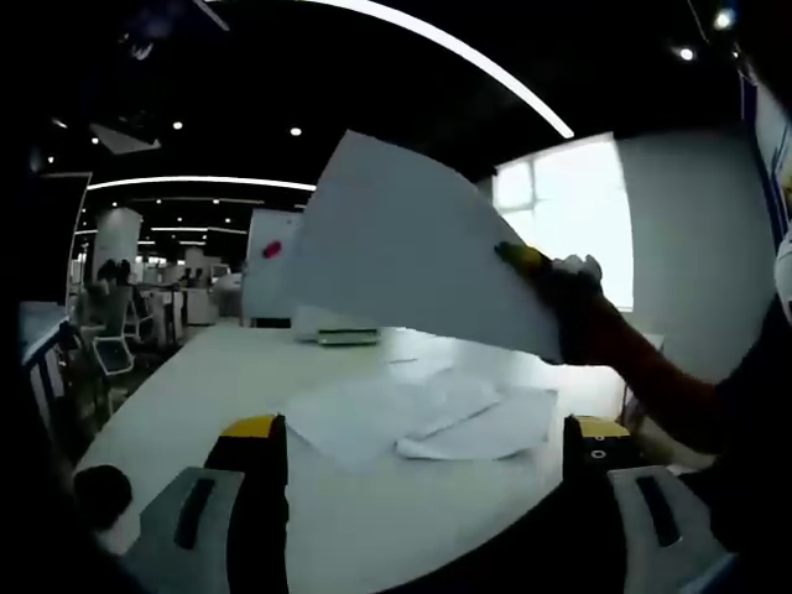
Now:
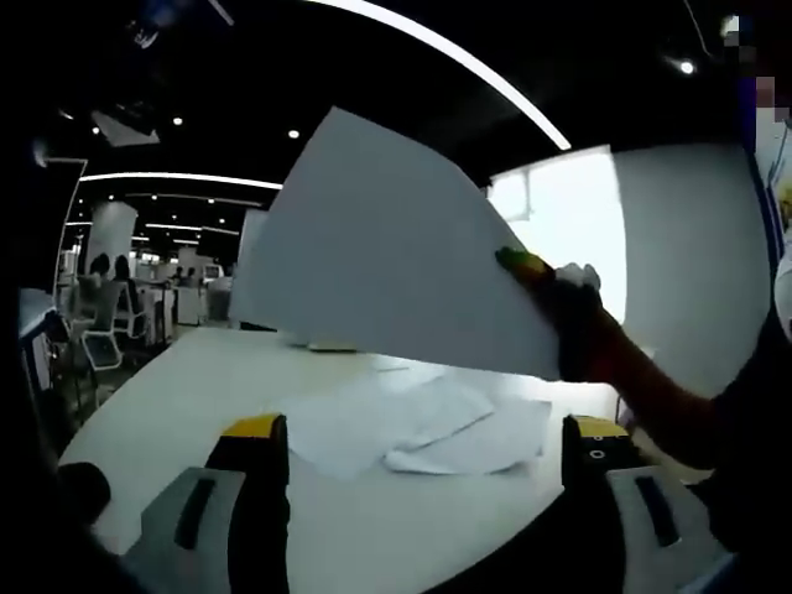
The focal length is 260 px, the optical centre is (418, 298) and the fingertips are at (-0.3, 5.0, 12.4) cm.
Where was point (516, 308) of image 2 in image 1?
[514, 296]
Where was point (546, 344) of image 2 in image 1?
[545, 329]
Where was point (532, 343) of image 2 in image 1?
[531, 328]
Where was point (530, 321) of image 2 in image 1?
[528, 307]
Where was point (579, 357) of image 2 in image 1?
[579, 341]
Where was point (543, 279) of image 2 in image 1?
[540, 269]
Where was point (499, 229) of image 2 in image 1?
[498, 227]
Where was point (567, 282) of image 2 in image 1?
[564, 272]
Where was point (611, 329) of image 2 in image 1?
[610, 317]
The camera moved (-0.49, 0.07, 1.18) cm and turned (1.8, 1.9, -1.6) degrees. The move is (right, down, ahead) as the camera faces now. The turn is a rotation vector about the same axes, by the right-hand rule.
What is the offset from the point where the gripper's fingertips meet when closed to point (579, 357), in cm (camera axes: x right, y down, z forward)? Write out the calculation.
Match in image 1: (579, 341)
Lens distortion: too large to triangulate
Depth ≈ 25.3 cm
Right of the camera ≈ 18.6 cm
Down from the camera ≈ 6.7 cm
From the fingertips = (right, down, depth) − fingertips = (18.6, 6.7, 25.3) − (-0.3, 5.0, 12.4) = (18.9, 1.7, 12.9) cm
Would the fingertips close on that exact spot? no
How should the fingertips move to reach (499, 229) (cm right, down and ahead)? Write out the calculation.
Match in image 1: (498, 227)
Lens distortion: small
With the camera's turn undone = (498, 227) rotated by (-1.8, -1.9, 1.6) degrees = (490, 238)
Shift in x = 490 − 499 = -9 px, too small to triangulate
Depth ≈ 25.9 cm
Right of the camera ≈ 8.6 cm
Down from the camera ≈ -7.3 cm
From the fingertips = (right, down, depth) − fingertips = (8.6, -7.3, 25.9) − (-0.3, 5.0, 12.4) = (8.9, -12.3, 13.5) cm
Would the fingertips close on that exact spot? no
